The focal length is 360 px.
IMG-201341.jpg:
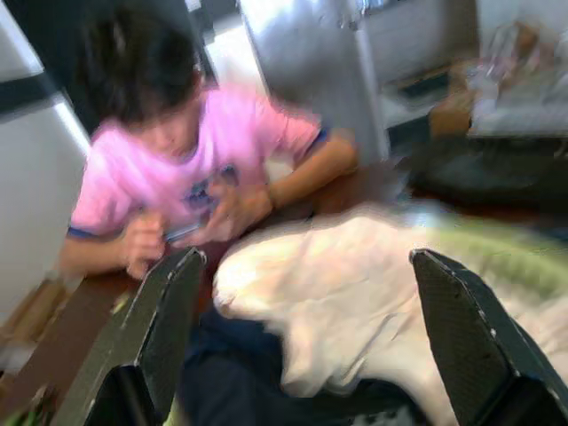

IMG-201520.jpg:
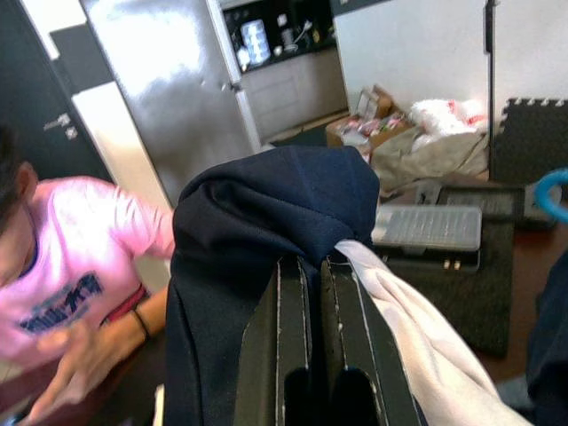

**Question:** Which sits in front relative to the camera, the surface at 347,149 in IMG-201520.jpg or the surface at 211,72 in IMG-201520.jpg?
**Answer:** Pretty sure it's the surface at 347,149 in IMG-201520.jpg.

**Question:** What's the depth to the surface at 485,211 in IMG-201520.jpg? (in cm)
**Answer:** It's roughly 55.2 centimeters from the lens.

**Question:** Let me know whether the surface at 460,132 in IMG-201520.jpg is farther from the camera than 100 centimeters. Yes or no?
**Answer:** yes

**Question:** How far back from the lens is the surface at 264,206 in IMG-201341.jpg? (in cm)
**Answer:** Close to 64.3 centimeters.

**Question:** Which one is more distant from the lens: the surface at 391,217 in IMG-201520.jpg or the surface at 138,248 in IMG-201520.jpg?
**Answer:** Farther: the surface at 138,248 in IMG-201520.jpg

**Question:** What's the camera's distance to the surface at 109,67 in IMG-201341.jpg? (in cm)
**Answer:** It's 51.7 centimeters away.

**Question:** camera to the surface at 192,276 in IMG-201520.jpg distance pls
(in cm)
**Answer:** About 12.8 centimeters from the camera.

